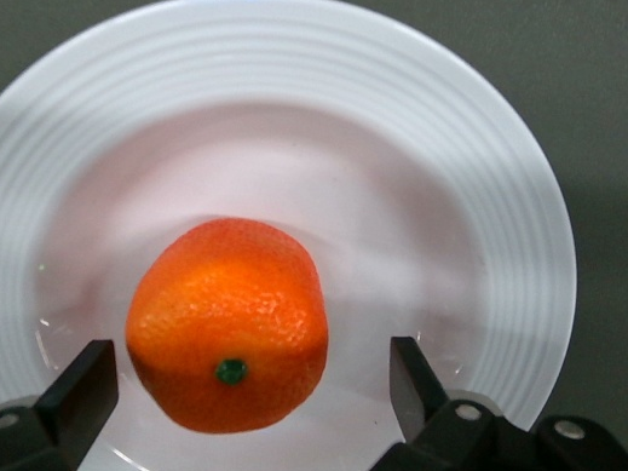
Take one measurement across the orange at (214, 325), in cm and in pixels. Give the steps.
True span ≈ 6.1 cm
Edge pixels: (126, 325), (327, 325)
Apparent span = 327 - 126 = 201 px
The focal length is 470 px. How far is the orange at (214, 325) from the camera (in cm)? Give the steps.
Depth = focal length · true span / apparent span = 470 · 6.1 / 201 = 14.3 cm
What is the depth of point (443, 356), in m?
0.179
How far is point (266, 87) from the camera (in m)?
0.148
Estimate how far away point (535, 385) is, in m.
0.170
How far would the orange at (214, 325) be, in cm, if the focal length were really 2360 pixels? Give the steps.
Depth = focal length · true span / apparent span = 2360 · 6.1 / 201 = 71.6 cm
